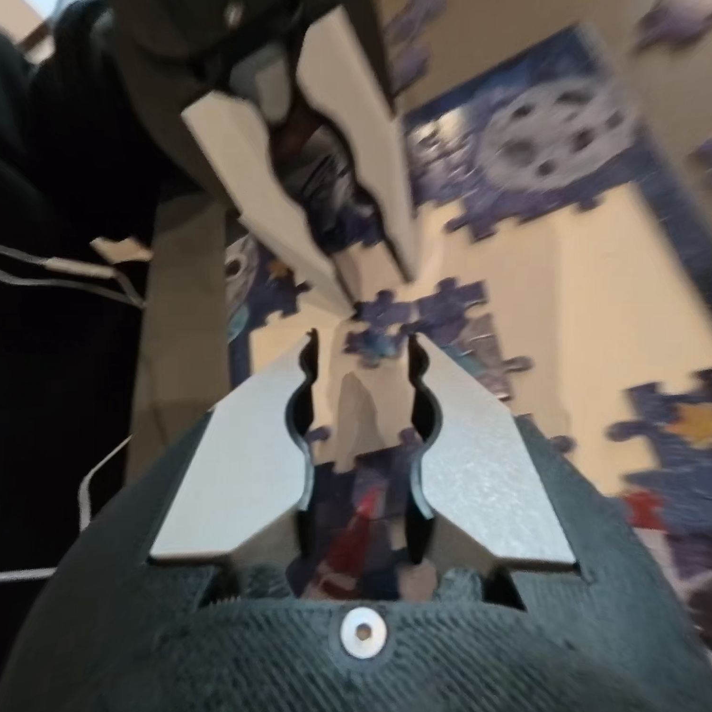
Prompt: What's the depth of pixel <605, 493> in this frame? Use centimeters.
Response: 12.3 cm

Prompt: What's the depth of pixel <143, 134> in this frame? Use centimeters.
Response: 26.5 cm

Prompt: What's the depth of pixel <552, 226> in this frame? Use centimeters.
Response: 16.2 cm

Prompt: What's the depth of pixel <636, 358> in this frame? Use centimeters.
Response: 13.3 cm

Prompt: What's the depth of pixel <595, 352> in this frame? Use centimeters.
Response: 13.9 cm

Prompt: What's the depth of pixel <511, 302> in this frame? Use centimeters.
Response: 15.9 cm

